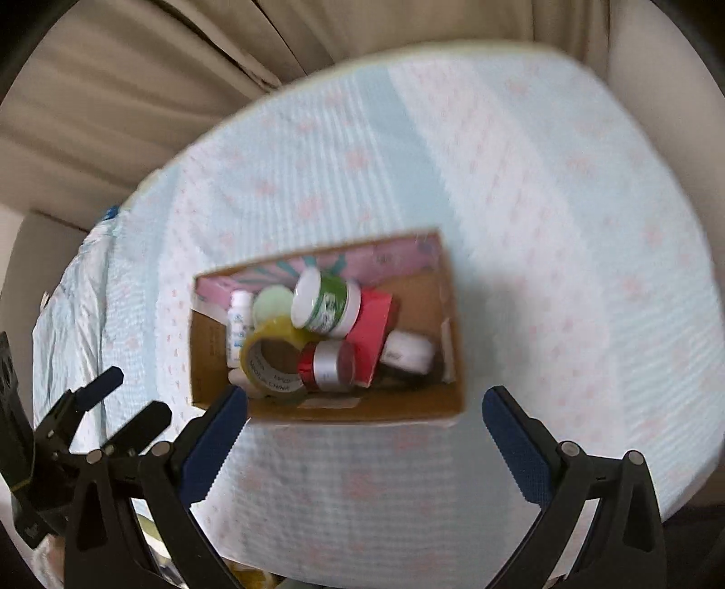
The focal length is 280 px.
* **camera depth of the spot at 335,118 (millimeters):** 425
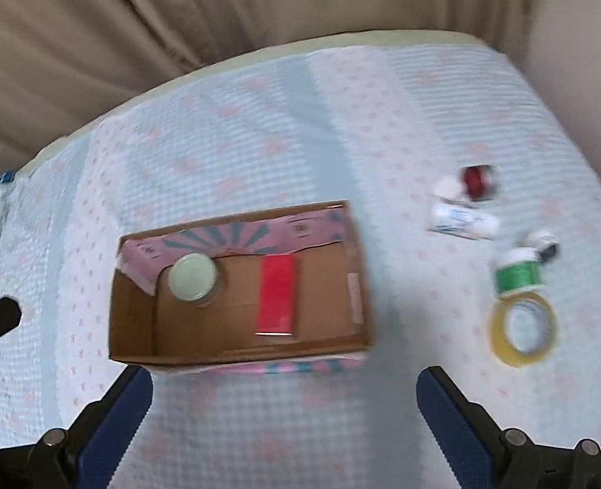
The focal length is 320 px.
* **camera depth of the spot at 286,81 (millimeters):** 597
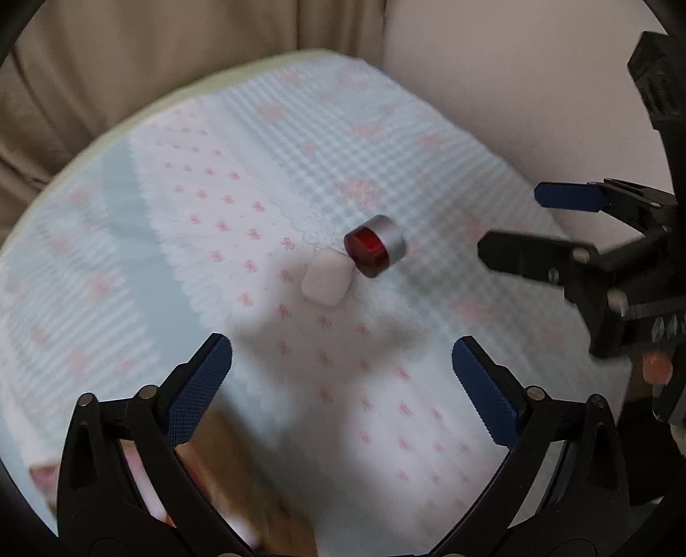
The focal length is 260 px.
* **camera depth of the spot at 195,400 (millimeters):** 74
